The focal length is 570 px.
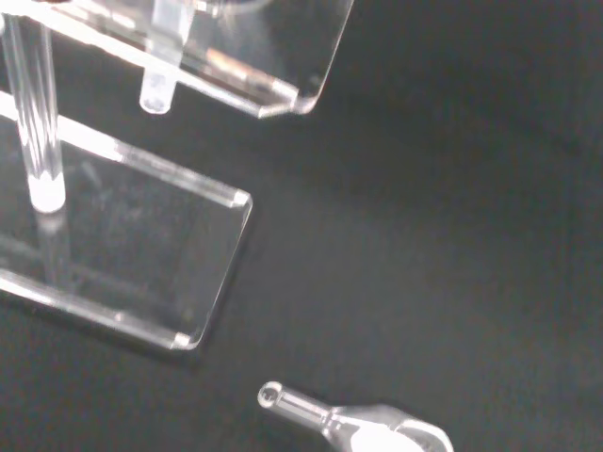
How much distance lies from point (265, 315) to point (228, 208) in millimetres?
68

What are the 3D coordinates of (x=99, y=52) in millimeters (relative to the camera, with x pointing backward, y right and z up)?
(-360, -127, 109)

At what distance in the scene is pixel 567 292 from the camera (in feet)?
1.27

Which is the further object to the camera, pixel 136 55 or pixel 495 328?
pixel 495 328

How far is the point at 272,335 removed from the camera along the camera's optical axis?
311 mm

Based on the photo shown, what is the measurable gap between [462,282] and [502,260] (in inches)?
1.52

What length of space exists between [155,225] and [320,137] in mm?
128

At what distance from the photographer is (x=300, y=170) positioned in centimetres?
36.5

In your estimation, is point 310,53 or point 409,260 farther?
point 409,260

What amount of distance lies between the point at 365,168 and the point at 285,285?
0.10m

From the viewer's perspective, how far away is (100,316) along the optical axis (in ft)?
0.95

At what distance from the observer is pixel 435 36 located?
0.46 metres

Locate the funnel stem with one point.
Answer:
(157,87)

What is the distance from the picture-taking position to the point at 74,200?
1.018 ft

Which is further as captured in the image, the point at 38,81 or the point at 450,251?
the point at 450,251

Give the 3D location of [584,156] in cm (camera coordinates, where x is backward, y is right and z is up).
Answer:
(-45.3, 21.8, 5.5)

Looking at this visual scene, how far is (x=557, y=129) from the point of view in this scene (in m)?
0.46

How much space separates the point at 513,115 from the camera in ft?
1.47
